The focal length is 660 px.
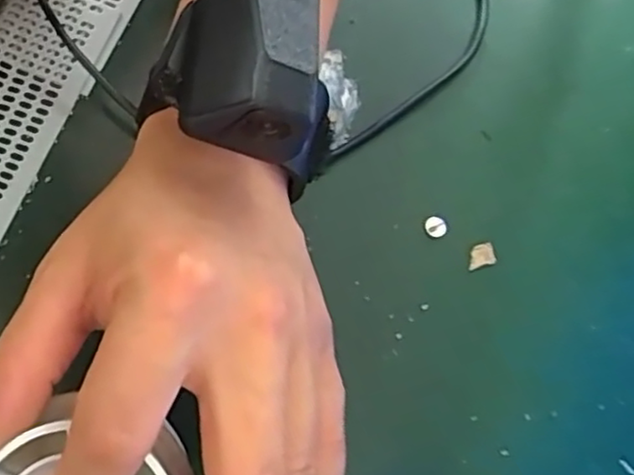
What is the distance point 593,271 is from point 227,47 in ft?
0.634

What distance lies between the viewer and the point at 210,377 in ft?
0.507

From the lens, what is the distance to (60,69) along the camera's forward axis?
10.21 inches

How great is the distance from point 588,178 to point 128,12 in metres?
0.206

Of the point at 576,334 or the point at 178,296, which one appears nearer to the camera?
the point at 178,296

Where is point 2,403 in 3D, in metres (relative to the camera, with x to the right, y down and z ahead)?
(-0.077, 0.041, 0.152)

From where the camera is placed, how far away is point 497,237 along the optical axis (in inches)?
11.31

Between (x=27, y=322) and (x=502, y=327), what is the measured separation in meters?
0.185

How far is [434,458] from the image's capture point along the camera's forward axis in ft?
0.863

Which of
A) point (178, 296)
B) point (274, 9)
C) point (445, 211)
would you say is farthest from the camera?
point (445, 211)

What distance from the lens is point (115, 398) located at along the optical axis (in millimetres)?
135

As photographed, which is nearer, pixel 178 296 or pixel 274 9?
pixel 178 296

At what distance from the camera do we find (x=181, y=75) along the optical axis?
17.3 cm

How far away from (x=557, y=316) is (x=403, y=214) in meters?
0.068

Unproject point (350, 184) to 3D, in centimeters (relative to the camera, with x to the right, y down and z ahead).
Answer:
(1.1, -2.4, 28.7)

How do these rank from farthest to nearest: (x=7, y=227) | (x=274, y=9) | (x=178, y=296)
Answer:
(x=7, y=227) > (x=274, y=9) > (x=178, y=296)

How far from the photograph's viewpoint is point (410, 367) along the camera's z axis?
269 mm

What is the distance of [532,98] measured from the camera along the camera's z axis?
12.12 inches

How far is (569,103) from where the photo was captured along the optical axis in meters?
0.307

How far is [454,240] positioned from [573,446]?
8.3 centimetres

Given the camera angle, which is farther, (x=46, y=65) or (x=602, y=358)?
(x=602, y=358)

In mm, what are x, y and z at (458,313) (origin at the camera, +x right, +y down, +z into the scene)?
(50, 28, 277)

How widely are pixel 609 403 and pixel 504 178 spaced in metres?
0.091
